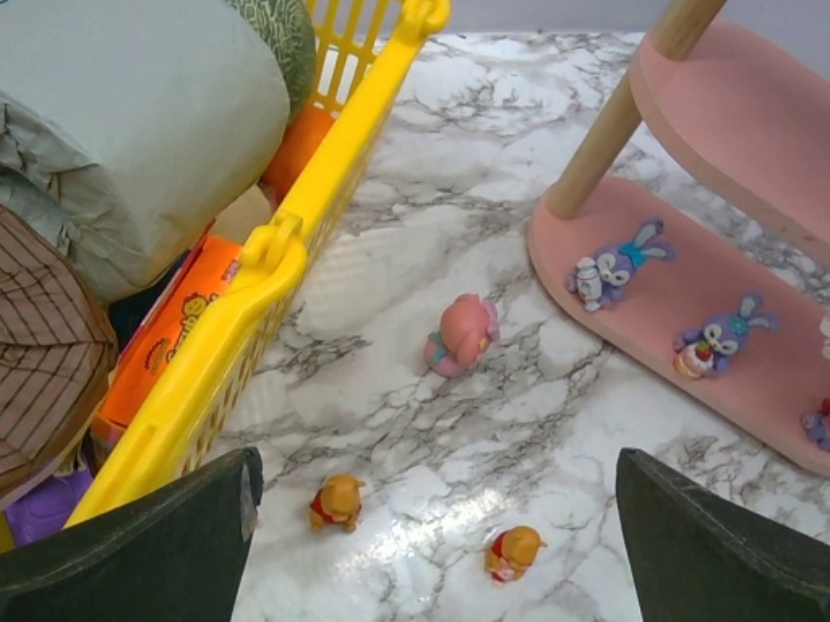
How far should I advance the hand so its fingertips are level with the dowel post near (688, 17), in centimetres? Roughly 35.6 cm.
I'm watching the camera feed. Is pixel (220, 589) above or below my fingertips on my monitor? Below.
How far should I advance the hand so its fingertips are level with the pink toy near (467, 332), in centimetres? Roughly 23.4 cm.
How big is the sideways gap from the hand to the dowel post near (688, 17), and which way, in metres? Right: 0.150 m.
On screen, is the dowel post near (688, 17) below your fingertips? No.
